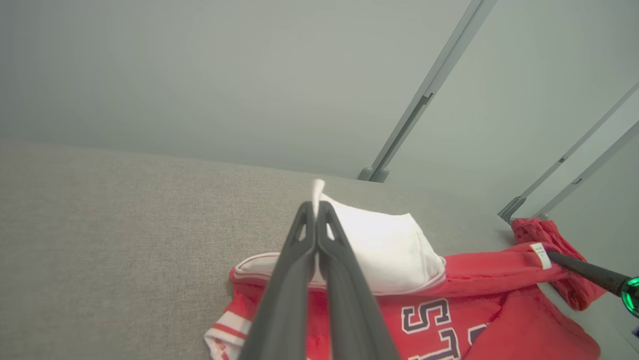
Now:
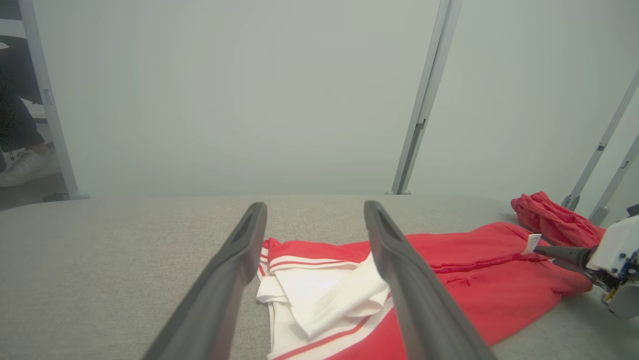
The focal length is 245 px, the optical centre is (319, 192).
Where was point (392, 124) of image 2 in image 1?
[397, 91]
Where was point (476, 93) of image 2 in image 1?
[489, 78]
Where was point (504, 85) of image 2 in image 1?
[517, 78]
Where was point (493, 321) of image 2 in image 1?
out of view
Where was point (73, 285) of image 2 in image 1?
out of view
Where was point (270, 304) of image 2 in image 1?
out of view
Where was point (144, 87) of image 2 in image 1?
out of view
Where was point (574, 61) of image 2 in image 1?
[582, 72]
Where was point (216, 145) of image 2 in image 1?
[159, 64]
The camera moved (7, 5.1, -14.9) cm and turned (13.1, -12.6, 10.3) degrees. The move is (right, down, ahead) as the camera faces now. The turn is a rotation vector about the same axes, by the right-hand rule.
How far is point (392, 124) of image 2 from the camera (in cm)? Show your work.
Same point in image 1: (397, 91)
Lens distortion: small
Without the rotation = (397, 91) rotated by (-13.1, 12.6, -10.3) degrees = (438, 129)
Shift in x = 438 - 392 = 46 px
Pixels from centre = 438 - 319 = 119 px
Depth = (focal length * move right - pixels from centre * move ahead) / shift = (245 * 7 - 119 * (-14.9)) / 46 = (1715 - (-1773.1)) / 46 = 3488.1 / 46 = 75.8 cm
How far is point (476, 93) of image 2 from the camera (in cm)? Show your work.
Same point in image 1: (489, 78)
Lens distortion: small
Without the rotation = (489, 78) rotated by (-13.1, 12.6, -10.3) degrees = (538, 91)
Shift in x = 538 - 476 = 62 px
Pixels from centre = 538 - 319 = 219 px
Depth = (focal length * move right - pixels from centre * move ahead) / shift = (245 * 7 - 219 * (-14.9)) / 62 = (1715 - (-3263.1)) / 62 = 4978.1 / 62 = 80.3 cm
